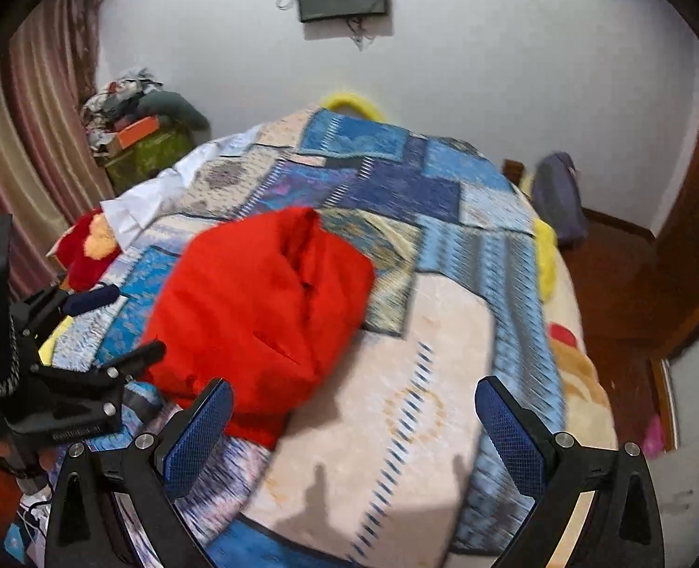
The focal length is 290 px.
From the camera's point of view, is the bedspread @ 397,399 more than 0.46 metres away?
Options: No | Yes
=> No
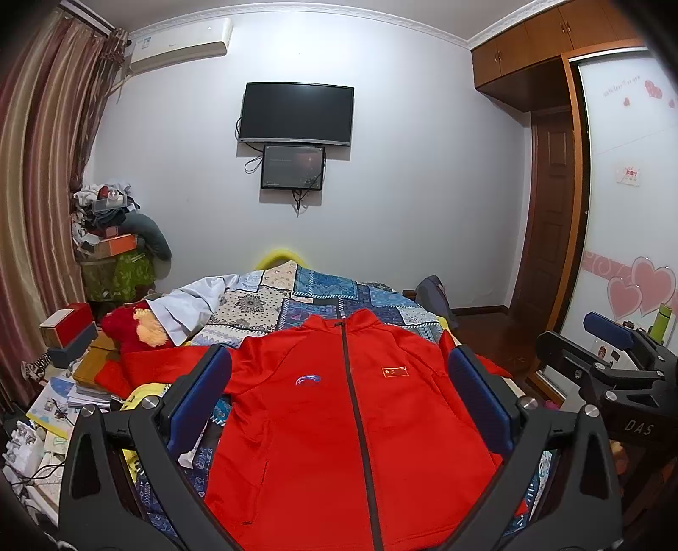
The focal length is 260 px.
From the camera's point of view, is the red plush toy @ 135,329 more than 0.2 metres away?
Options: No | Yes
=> Yes
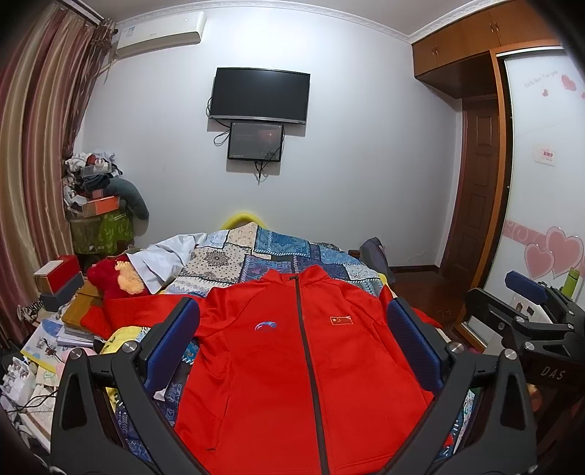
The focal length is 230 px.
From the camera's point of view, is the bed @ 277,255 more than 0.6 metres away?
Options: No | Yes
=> Yes
